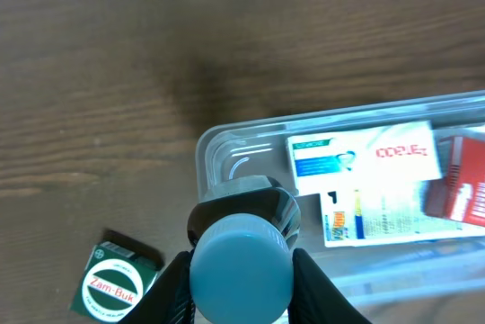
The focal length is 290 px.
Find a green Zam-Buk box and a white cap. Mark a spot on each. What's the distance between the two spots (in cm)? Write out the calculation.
Green Zam-Buk box: at (119, 274), depth ≈ 26.7 cm
White cap: at (242, 262), depth ≈ 7.7 cm
Difference in the image plane ≈ 13.2 cm
Depth difference = 26.7 − 7.7 = 19.0 cm
Total distance = √(difference in the image plane² + depth difference²) = √(13.2² + 19.0²) = 23.1 cm
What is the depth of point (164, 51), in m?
0.31
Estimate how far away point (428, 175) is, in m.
0.24
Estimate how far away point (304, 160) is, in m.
0.24
